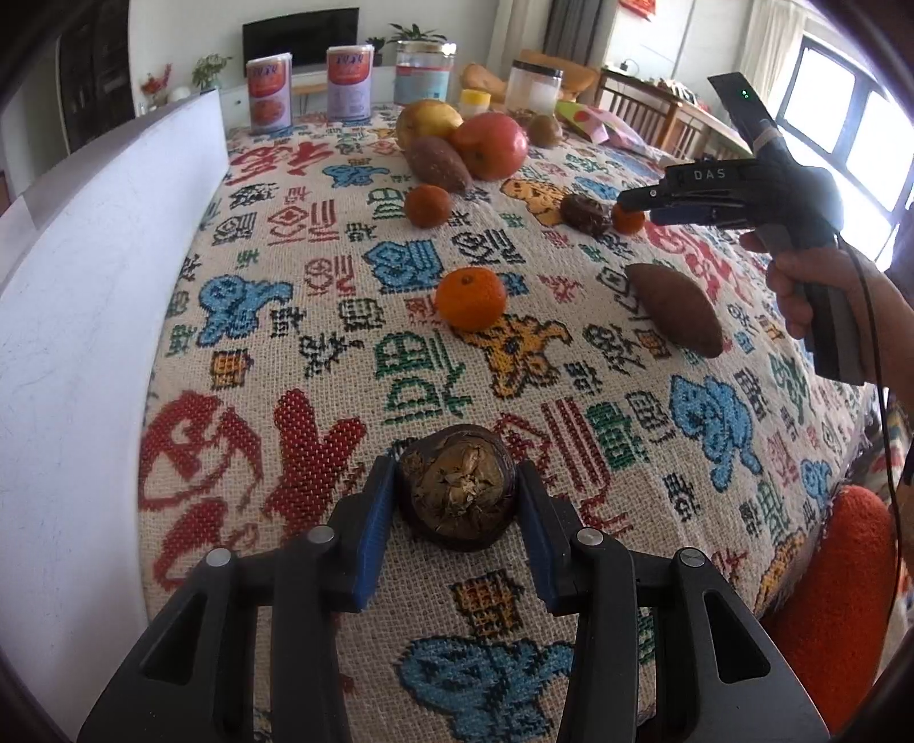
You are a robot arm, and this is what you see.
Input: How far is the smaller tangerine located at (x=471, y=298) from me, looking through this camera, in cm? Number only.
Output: 15.6
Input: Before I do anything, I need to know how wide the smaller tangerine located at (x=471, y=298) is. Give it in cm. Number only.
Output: 3.3
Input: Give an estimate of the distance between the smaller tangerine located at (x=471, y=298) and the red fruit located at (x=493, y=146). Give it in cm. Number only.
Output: 18.1
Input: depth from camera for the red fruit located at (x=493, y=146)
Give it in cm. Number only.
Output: 24.4
